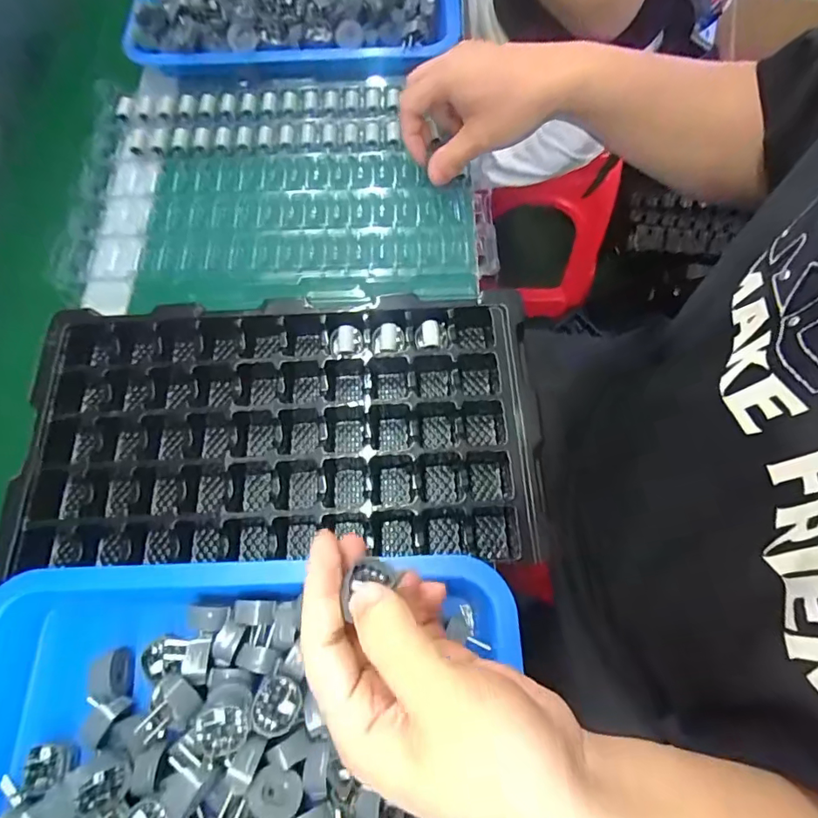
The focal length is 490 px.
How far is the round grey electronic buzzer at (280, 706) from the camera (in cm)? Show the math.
Edges: (276, 673), (276, 737)
Actual size ≈ 3.7 cm
Size in the image = 737 − 673 = 64 px
Depth = focal length × actual size ÷ size in the image = 490 × 3.7 ÷ 64 = 28.3 cm
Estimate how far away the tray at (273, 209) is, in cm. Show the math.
Edges: (81, 220), (473, 204)
Actual size ≈ 35.1 cm
Size in the image = √((473 − 81)² + (220 − 204)²) = 392 px
Depth = focal length × actual size ÷ size in the image = 490 × 35.1 ÷ 392 = 43.9 cm
